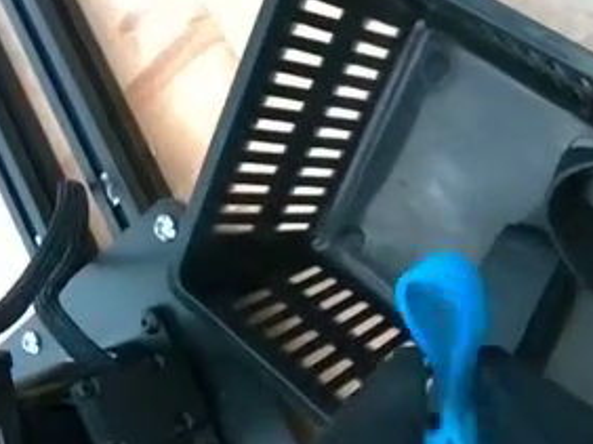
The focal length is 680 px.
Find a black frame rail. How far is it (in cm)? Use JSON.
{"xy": [120, 171], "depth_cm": 26.1}
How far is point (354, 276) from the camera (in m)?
0.228
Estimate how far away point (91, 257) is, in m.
0.276
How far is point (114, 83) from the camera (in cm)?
27.8
